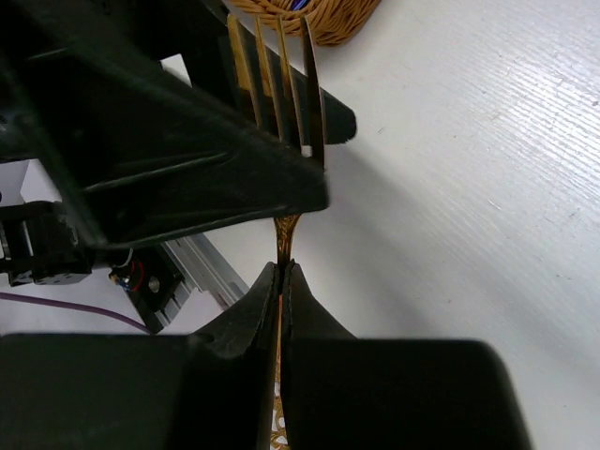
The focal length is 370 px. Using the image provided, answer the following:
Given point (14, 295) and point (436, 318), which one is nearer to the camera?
point (436, 318)

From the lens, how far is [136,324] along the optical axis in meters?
0.491

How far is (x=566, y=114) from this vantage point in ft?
0.765

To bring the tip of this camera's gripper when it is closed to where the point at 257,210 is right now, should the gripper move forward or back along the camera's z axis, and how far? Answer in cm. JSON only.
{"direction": "back", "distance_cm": 2.3}

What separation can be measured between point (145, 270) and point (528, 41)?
0.446 m

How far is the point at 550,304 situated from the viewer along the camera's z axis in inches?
9.57

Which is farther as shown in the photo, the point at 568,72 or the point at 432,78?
the point at 432,78

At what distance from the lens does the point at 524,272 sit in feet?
0.821

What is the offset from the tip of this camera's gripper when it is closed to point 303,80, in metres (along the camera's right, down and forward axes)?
(0.008, -0.086, 0.019)

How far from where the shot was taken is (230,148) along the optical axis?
11.6cm

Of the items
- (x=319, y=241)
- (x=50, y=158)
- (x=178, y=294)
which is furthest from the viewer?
(x=178, y=294)

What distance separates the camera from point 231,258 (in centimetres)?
39.6

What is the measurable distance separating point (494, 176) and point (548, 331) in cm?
11.1

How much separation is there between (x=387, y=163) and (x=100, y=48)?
23.6 cm

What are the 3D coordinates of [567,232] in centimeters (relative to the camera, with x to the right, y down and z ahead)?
(17.4, 0.1, 23.6)

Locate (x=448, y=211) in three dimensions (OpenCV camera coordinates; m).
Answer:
(0.111, -0.014, 0.275)

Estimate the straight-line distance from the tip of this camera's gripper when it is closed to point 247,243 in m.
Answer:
0.239

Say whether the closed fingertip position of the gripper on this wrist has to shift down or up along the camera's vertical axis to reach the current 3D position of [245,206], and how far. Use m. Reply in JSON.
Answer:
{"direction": "up", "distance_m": 0.025}

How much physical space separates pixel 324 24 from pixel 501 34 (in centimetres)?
12.3

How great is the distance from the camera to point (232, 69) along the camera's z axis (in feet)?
0.554

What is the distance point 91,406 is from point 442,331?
0.289 m

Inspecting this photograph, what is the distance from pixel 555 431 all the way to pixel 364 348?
29.7 centimetres

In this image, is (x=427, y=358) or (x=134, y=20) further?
(x=134, y=20)

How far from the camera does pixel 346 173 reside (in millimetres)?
318

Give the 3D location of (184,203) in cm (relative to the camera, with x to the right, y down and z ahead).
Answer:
(-4.1, -0.9, 12.9)

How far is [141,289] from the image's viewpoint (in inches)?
18.44

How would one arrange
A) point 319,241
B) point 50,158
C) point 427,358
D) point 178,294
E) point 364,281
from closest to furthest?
point 427,358, point 50,158, point 364,281, point 319,241, point 178,294
